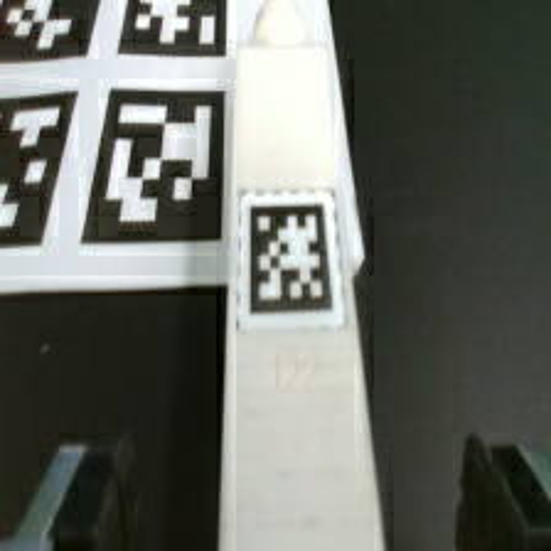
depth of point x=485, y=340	4.9 in
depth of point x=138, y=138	6.1 in
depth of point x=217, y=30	7.2 in
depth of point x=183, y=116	6.3 in
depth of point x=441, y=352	4.8 in
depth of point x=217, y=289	5.1 in
